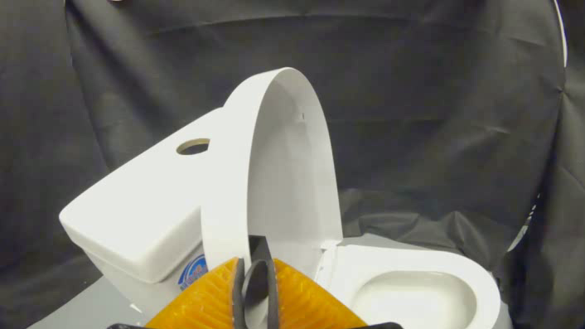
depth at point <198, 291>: 4.0 inches.
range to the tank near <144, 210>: 7.8 inches.
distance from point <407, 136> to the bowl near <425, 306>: 27.5 inches.
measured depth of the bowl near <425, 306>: 18.1 inches.
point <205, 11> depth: 29.4 inches.
